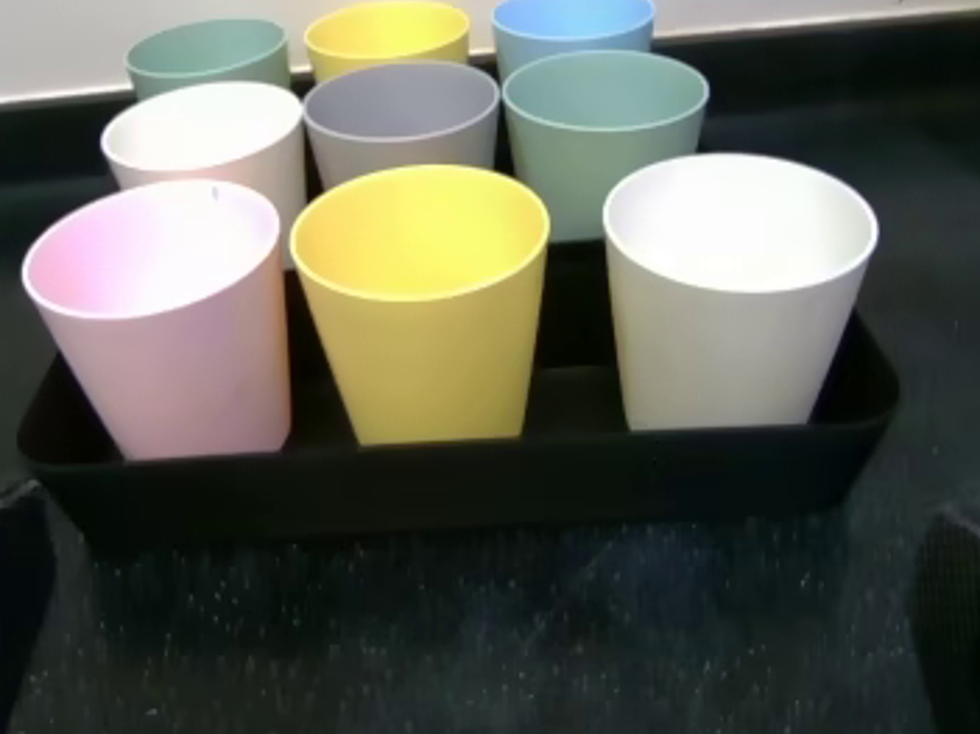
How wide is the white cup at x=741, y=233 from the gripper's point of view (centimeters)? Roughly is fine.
6 cm
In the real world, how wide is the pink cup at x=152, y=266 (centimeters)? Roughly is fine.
7 cm
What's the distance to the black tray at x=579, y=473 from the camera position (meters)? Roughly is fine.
0.27 m
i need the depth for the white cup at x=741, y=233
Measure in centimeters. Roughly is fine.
29 cm
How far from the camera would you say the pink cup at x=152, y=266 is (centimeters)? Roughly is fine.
31 cm
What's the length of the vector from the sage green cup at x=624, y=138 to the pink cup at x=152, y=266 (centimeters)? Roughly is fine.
17 cm
